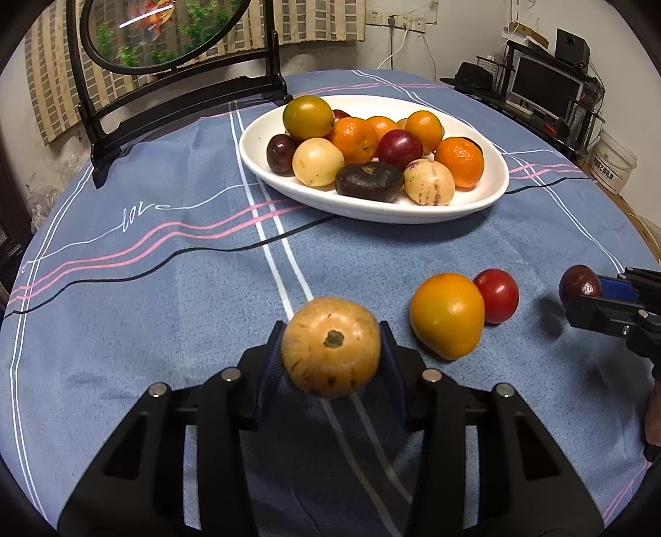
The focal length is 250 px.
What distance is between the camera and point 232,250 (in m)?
0.16

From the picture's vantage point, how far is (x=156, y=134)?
0.34 metres

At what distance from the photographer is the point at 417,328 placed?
11.2cm

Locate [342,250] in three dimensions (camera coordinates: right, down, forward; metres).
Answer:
(0.008, -0.007, 0.162)

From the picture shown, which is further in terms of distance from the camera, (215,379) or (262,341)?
(262,341)

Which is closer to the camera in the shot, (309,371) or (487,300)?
(309,371)

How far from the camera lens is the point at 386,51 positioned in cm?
85.9

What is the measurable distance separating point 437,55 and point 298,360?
1510 millimetres

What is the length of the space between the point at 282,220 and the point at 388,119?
0.464 feet

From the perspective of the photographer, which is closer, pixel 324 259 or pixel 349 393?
pixel 349 393

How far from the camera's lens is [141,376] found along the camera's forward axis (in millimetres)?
98

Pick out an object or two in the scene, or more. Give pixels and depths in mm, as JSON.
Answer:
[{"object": "blue striped tablecloth", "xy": [165, 269], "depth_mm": 147}, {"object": "round tan speckled fruit", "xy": [331, 346], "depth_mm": 94}, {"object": "small red tomato", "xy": [498, 294], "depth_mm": 110}, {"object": "orange-yellow tomato", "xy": [446, 315], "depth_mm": 100}]

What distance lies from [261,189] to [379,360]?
0.523 feet

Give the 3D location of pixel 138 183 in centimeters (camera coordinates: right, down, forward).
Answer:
(-22.8, -9.4, 22.7)

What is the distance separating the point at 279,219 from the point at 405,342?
115 mm

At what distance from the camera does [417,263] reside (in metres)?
0.15

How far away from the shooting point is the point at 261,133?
0.23 meters

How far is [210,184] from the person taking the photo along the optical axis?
21.3cm
